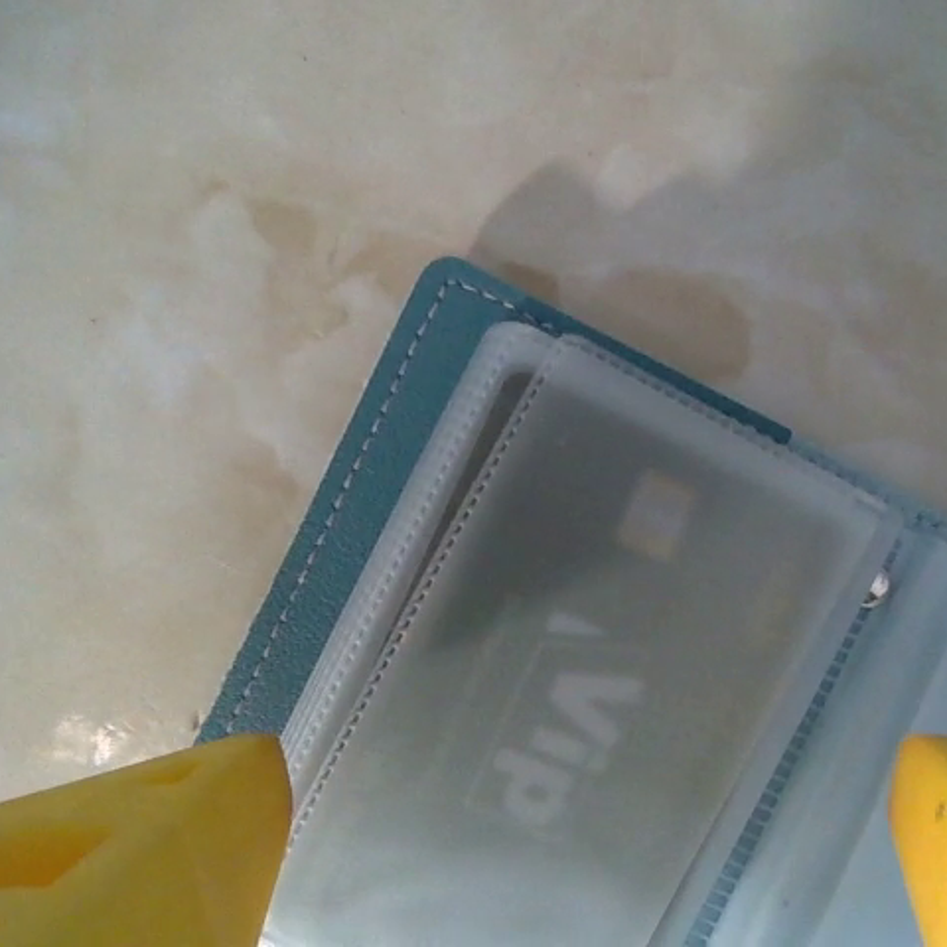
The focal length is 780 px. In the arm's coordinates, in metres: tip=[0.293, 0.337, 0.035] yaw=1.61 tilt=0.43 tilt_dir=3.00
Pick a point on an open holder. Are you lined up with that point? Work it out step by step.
Open holder: at (360, 494)
Where the gripper would land: (583, 732)
Offset right in the picture: about -0.032 m
Offset up in the picture: about 0.033 m
Picture right, in the arm's axes = (cos(yaw), sin(yaw)) = (cos(1.61), sin(1.61)) = (-0.039, 0.999)
Picture up, in the arm's axes = (-sin(yaw), cos(yaw)) = (-0.999, -0.039)
Move = offset right * picture right + offset up * picture up = -0.032 * (-0.039, 0.999) + 0.033 * (-0.999, -0.039) = (-0.032, -0.033) m
New position = tip + move = (0.293, 0.337) + (-0.032, -0.033) = (0.261, 0.304) m
Length of the move = sqrt((-0.032)^2 + (-0.033)^2) = 0.046 m
Lined up (within 0.02 m)? 0.046 >= 0.02, so no
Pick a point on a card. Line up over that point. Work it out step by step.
Card: at (588, 652)
Where the gripper would land: (583, 732)
Offset right in the picture: about 0.000 m
Offset up in the picture: about 0.012 m
Picture right, in the arm's axes = (cos(yaw), sin(yaw)) = (cos(1.61), sin(1.61)) = (-0.039, 0.999)
Picture up, in the arm's axes = (-sin(yaw), cos(yaw)) = (-0.999, -0.039)
Move = offset right * picture right + offset up * picture up = 0.000 * (-0.039, 0.999) + 0.012 * (-0.999, -0.039) = (-0.012, 0.000) m
New position = tip + move = (0.293, 0.337) + (-0.012, 0.000) = (0.281, 0.337) m
Length of the move = sqrt((-0.012)^2 + 0.000^2) = 0.012 m
Already lined up (within 0.02 m)? 0.012 < 0.02, so yes
